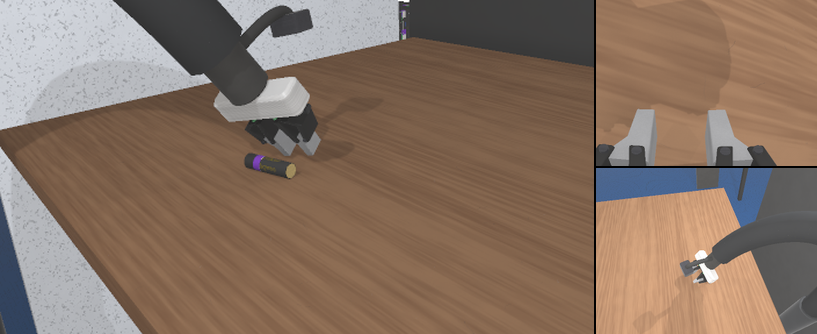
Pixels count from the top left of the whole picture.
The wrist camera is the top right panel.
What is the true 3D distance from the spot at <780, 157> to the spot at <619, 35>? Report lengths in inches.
5.7 inches.
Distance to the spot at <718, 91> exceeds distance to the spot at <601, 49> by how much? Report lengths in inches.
0.9 inches.
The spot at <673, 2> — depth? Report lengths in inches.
5.5 inches.
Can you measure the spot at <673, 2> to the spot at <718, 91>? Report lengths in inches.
2.5 inches.
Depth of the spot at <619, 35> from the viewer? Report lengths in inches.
5.1 inches.
